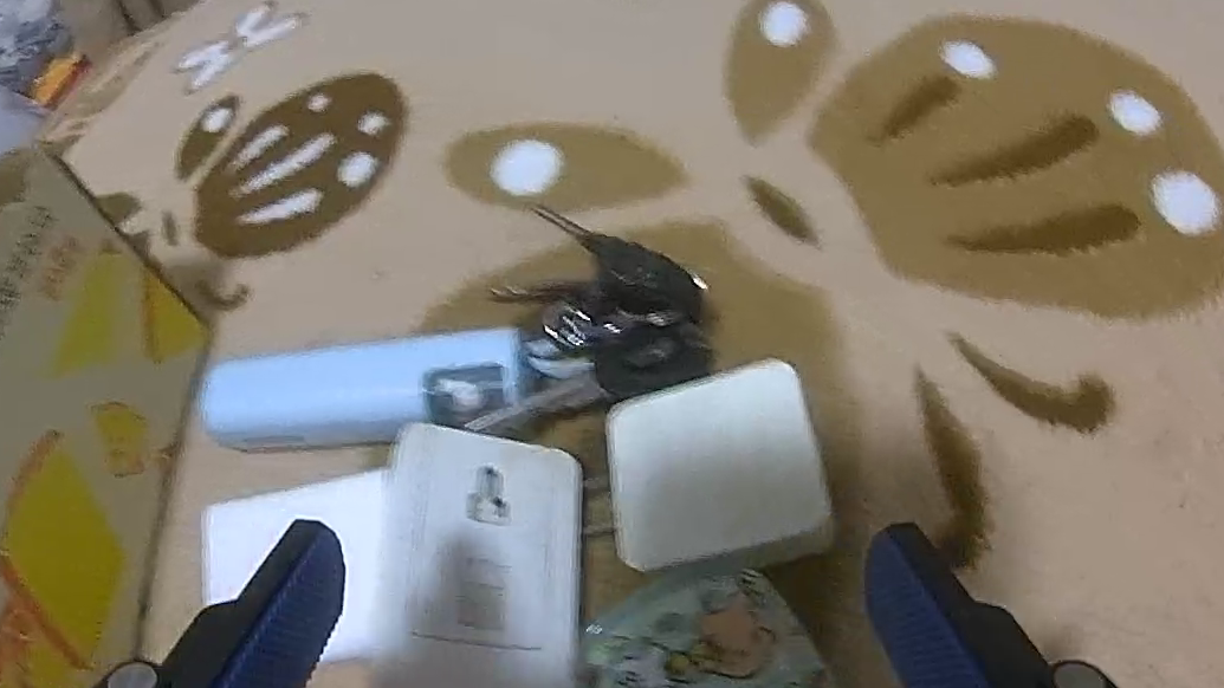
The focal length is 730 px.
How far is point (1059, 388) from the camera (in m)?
0.18
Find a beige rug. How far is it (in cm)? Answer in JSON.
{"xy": [1139, 492], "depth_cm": 15.3}
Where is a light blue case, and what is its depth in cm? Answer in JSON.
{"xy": [356, 390], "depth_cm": 20.8}
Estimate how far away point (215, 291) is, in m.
0.28
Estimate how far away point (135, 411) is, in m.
0.23
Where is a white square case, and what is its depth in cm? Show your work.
Location: (714, 461)
Opposite edges: (610, 495), (820, 453)
Apparent span = √((820 − 610)² + (495 − 453)²) = 214 px
True span ≈ 5.3 cm
Distance from the camera = focal length × true span ÷ apparent span = 730 × 5.3 ÷ 214 = 18.1 cm
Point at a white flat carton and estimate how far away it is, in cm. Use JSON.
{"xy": [489, 563], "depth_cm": 17.2}
